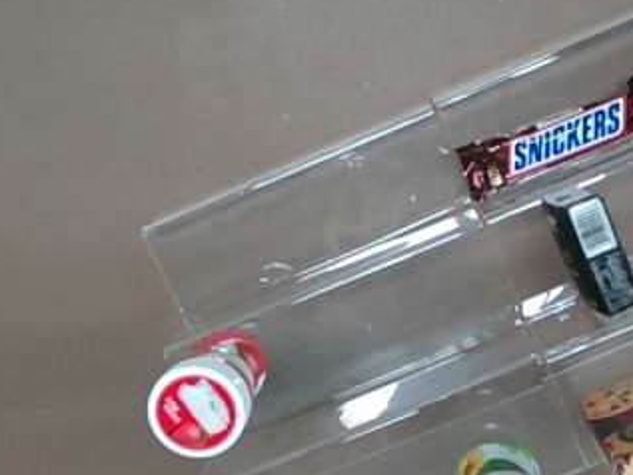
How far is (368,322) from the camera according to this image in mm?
590

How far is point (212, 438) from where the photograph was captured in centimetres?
41.8

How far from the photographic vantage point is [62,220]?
60.6 cm

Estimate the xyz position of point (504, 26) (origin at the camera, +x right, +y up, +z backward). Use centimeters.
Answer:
(13.3, 15.1, -55.4)

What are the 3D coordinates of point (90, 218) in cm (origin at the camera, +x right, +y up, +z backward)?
(-16.0, 1.3, -60.3)

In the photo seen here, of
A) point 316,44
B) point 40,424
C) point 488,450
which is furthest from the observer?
point 40,424

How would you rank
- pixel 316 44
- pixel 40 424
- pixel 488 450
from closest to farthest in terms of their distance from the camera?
1. pixel 488 450
2. pixel 316 44
3. pixel 40 424

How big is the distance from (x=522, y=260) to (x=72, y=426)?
0.358 meters

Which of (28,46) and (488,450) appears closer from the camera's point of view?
(488,450)

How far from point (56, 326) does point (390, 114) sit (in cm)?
29.0

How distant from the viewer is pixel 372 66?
567 millimetres

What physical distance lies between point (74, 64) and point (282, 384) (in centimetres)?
27.1

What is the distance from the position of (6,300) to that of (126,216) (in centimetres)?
10.9

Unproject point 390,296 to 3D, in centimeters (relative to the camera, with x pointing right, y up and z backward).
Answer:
(5.5, -4.4, -58.6)

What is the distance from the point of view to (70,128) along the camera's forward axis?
0.596 m

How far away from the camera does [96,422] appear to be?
24.56 inches

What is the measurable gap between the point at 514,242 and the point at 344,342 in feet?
0.480

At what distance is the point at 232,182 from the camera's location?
23.04 inches

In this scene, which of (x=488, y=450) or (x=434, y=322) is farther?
(x=434, y=322)

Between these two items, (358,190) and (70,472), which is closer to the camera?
(358,190)

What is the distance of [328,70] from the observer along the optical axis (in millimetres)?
571

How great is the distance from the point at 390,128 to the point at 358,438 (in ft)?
0.712

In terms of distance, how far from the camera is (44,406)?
2.054ft
